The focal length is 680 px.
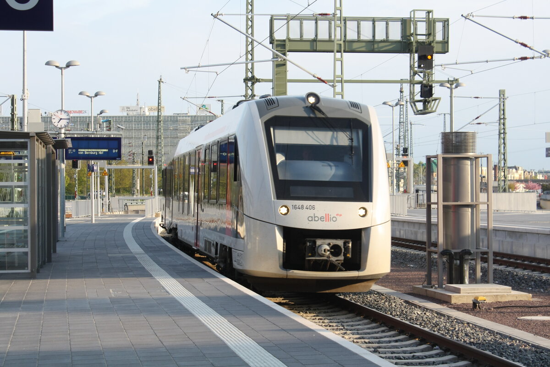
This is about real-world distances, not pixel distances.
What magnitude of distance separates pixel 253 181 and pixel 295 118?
126 cm

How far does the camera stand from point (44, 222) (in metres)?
13.9

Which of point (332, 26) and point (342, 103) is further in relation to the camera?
point (332, 26)

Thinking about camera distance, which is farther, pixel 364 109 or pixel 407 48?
pixel 407 48

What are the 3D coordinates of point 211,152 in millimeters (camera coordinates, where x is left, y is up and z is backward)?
(1251, 609, -13469)

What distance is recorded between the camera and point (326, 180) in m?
10.2

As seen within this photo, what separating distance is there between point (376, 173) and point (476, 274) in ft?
10.2

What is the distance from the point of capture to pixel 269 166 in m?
10.2

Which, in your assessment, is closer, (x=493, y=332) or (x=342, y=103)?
(x=493, y=332)

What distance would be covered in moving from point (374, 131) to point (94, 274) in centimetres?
585

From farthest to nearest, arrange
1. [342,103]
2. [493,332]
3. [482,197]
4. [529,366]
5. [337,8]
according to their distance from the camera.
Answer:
[482,197], [337,8], [342,103], [493,332], [529,366]

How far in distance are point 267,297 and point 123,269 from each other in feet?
11.4

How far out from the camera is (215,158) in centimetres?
1294

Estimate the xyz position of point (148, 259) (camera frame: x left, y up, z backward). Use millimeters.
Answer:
(2866, -1721, -15516)

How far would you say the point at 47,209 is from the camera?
49.5 feet

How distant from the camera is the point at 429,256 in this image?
12.4 m

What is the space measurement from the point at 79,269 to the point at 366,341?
7.51 metres

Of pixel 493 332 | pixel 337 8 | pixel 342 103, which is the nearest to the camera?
pixel 493 332

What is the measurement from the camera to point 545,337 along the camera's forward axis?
8453mm

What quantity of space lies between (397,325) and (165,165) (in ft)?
54.4

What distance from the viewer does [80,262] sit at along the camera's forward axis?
15.1 metres

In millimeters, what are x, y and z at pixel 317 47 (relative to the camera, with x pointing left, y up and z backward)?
(-1640, 5258, -26453)

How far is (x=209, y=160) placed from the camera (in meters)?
13.8
